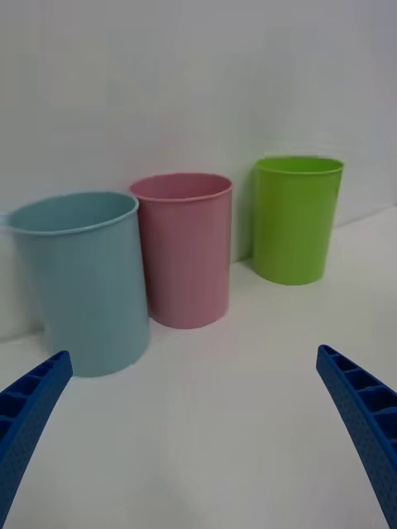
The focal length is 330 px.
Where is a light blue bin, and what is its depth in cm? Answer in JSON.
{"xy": [82, 281], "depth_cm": 37.9}
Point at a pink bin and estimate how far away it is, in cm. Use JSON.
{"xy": [186, 249], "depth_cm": 47.0}
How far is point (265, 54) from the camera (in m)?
0.57
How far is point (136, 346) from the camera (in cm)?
47.1
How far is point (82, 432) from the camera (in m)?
0.38
